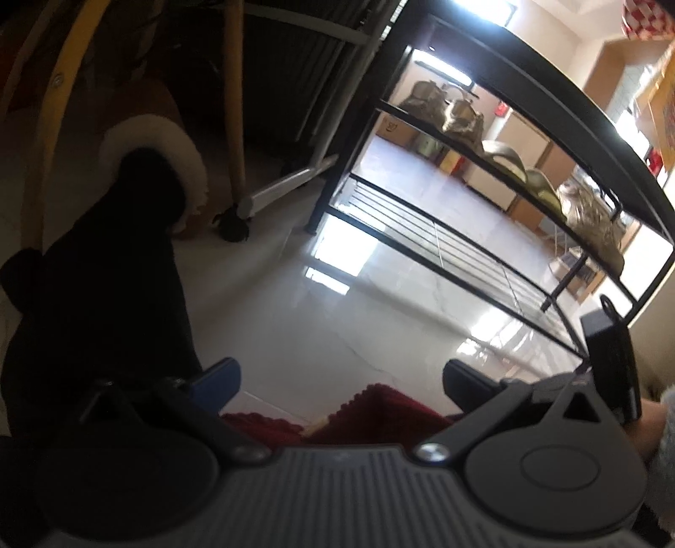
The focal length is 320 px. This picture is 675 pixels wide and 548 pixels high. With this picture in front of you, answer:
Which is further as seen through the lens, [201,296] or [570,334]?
[570,334]

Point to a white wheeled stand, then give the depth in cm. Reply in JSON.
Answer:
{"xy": [287, 186], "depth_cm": 48.7}

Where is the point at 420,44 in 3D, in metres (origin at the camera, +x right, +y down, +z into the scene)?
(0.177, -0.525, 0.511)

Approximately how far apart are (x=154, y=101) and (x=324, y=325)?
36.0 centimetres

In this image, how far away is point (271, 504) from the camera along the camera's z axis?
46 mm

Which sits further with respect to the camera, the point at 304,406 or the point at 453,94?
the point at 453,94

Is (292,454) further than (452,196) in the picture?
No

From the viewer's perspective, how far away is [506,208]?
8.085ft

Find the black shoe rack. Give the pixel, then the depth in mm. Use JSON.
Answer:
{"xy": [548, 84], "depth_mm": 331}

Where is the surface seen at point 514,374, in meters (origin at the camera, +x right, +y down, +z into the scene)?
(0.318, 0.159, 0.490)

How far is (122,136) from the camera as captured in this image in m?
0.257

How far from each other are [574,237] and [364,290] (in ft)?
1.358

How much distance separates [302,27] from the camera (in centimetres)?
46.2

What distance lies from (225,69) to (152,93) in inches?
4.14

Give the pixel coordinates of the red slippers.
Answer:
[379, 413]

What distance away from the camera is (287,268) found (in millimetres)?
437

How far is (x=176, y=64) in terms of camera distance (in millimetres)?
542

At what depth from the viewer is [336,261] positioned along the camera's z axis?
508 millimetres

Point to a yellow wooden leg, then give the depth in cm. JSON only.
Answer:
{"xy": [234, 106], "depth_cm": 37.2}

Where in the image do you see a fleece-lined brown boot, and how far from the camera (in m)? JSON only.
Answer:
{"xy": [160, 138], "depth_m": 0.283}

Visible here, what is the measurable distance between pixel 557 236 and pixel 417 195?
6.639 ft

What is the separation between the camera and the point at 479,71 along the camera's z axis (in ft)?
1.670
